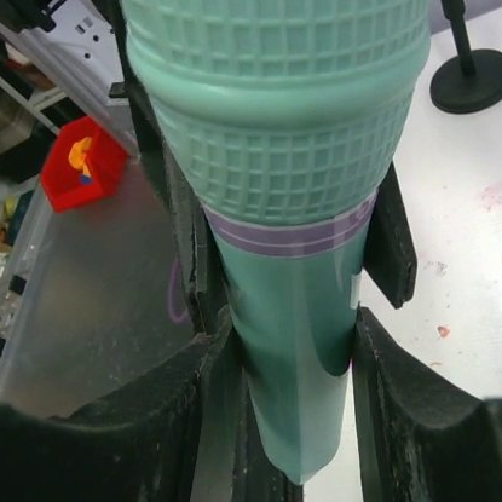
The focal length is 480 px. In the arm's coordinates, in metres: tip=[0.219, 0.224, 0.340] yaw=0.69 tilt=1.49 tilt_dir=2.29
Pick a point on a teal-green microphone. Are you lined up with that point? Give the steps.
Teal-green microphone: pixel (276, 67)
Going straight down, the gripper lands at: (299, 316)
Error right in the image ≈ 0.038 m (as if seen from straight overhead; perspective puts the point's pixel left of the landing spot)
Error up in the image ≈ -0.016 m (as if seen from straight overhead; perspective puts the point's pixel above the landing spot)
Image right, in the arm's axes = (cos(yaw), sin(yaw)) = (cos(0.69), sin(0.69)) = (0.771, 0.637)
Image up, in the arm's axes = (-sin(yaw), cos(yaw)) = (-0.637, 0.771)
Move = error right × image right + error up × image up = 0.038 × (0.771, 0.637) + (-0.016) × (-0.637, 0.771) = (0.039, 0.012) m
New position = tip + move = (0.219, 0.224) + (0.039, 0.012) = (0.258, 0.236) m
Distance to move = √(0.039² + 0.012²) = 0.041 m
Lined up (within 0.02 m)? 0.041 ≥ 0.02, so no
